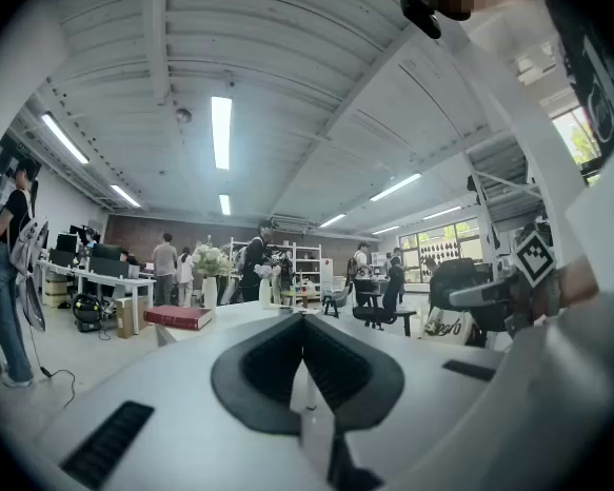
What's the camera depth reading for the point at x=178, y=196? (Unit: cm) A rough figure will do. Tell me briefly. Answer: Around 331 centimetres.
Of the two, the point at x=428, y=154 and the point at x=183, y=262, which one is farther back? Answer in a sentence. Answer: The point at x=183, y=262 is further away.
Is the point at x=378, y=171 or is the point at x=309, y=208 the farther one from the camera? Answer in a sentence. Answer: I'd go with the point at x=309, y=208.
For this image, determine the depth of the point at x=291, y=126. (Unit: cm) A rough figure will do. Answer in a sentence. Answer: It's roughly 162 centimetres from the lens.
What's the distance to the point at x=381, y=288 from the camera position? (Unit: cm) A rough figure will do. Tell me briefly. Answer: 307 centimetres.
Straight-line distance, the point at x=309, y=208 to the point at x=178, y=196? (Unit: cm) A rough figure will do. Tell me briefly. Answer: About 361 centimetres apart.
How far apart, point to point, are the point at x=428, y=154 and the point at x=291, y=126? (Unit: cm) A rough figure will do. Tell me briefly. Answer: Looks like 242 centimetres.
